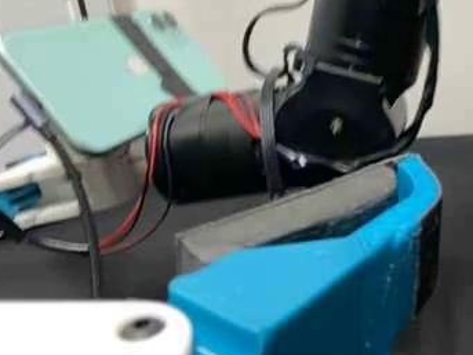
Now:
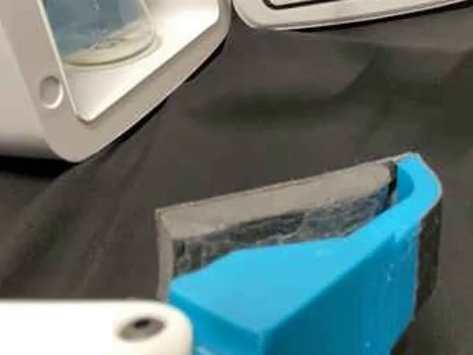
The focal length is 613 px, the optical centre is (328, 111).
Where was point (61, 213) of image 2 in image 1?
out of view
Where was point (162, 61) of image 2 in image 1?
out of view
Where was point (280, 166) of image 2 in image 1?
out of view
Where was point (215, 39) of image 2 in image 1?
out of view
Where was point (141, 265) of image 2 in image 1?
out of view
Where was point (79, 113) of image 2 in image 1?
out of view
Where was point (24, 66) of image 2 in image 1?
out of view
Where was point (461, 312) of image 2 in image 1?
out of view
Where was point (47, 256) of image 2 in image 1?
out of view
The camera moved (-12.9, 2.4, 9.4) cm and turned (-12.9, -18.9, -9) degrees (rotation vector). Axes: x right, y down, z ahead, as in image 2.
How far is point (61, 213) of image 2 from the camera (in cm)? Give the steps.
Match in image 1: out of view, so can't triangulate
Estimated depth: about 32.6 cm
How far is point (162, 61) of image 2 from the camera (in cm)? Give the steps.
Match in image 1: out of view, so can't triangulate
Estimated depth: about 45.2 cm
